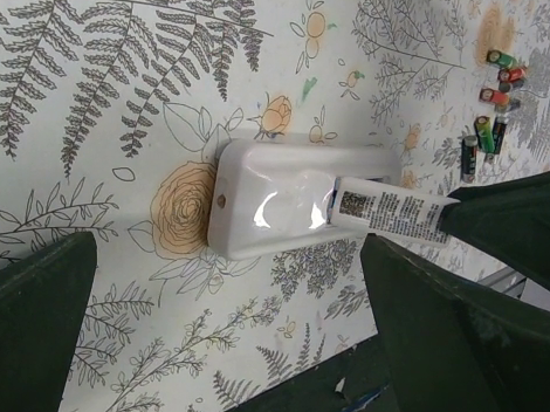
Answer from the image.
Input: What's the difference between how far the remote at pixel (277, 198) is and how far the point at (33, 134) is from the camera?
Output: Approximately 59 millimeters
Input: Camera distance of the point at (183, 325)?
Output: Approximately 196 millimeters
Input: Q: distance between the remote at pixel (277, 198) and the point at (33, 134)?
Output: Approximately 93 millimeters
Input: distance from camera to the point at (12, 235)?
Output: Approximately 128 millimeters
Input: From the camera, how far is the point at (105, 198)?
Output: Approximately 149 millimeters
